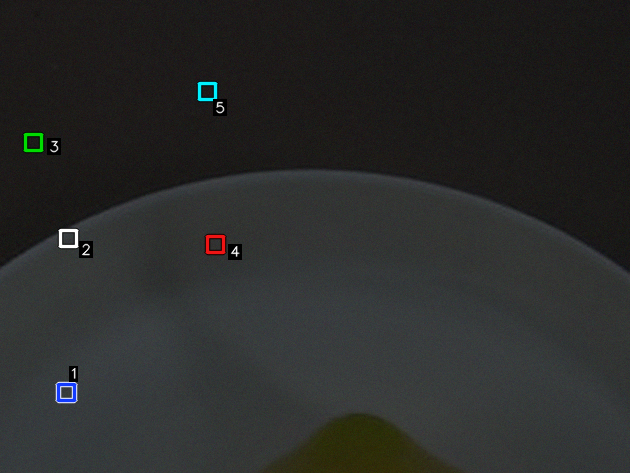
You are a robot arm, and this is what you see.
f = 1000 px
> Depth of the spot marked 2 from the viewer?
Roughly 0.175 m.
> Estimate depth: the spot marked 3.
The camera is 0.203 m from the spot marked 3.
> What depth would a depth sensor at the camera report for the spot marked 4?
The camera is 0.176 m from the spot marked 4.
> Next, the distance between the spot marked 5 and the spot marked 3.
They're about 0.036 m apart.
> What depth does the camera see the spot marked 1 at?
0.179 m, roughly.
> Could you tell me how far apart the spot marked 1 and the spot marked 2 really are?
Just about 0.027 m.
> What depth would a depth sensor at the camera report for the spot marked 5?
Somewhere near 0.201 m.
